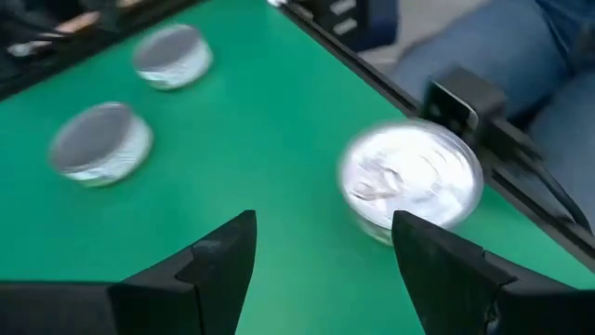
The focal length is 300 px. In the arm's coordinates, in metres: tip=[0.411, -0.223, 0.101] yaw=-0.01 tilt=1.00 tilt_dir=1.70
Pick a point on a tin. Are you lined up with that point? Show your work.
Tin: at (410, 168)
Where the gripper would land, going straight down: (351, 294)
Offset right in the image ≈ 0.047 m
Offset up in the image ≈ 0.067 m
Image right, in the arm's axes = (cos(yaw), sin(yaw)) = (cos(-0.01), sin(-0.01)) = (1.000, -0.010)
Image up, in the arm's axes = (-sin(yaw), cos(yaw)) = (0.010, 1.000)
Move = offset right × image right + offset up × image up = 0.047 × (1.000, -0.010) + 0.067 × (0.010, 1.000) = (0.048, 0.067) m
New position = tip + move = (0.411, -0.223) + (0.048, 0.067) = (0.459, -0.156) m
Length of the move = √(0.048² + 0.067²) = 0.082 m
Lined up (within 0.02 m)? 0.082 ≥ 0.02, so no
